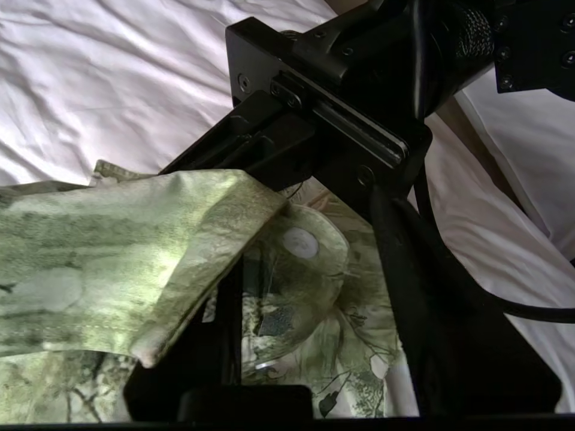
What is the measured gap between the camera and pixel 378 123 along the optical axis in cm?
14.4

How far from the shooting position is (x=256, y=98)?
0.160 meters

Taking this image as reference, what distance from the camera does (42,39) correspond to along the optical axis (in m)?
0.405

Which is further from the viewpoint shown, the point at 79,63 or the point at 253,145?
the point at 79,63

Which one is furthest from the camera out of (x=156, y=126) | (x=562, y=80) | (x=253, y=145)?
(x=156, y=126)

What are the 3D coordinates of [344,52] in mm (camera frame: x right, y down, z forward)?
(22, -63, 151)

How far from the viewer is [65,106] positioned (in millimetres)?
373

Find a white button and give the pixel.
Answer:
(299,243)

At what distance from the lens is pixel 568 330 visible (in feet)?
1.368

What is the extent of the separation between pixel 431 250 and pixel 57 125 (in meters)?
0.380

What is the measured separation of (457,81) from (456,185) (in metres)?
0.310

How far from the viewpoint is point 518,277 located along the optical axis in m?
0.423

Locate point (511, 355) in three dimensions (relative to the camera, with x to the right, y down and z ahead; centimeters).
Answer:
(4.4, 2.8, 7.7)

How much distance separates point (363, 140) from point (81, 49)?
395 mm

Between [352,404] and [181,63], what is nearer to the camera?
[352,404]

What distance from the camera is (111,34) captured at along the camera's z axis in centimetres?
43.3

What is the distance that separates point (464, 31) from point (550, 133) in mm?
843

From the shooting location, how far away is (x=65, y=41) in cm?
41.1
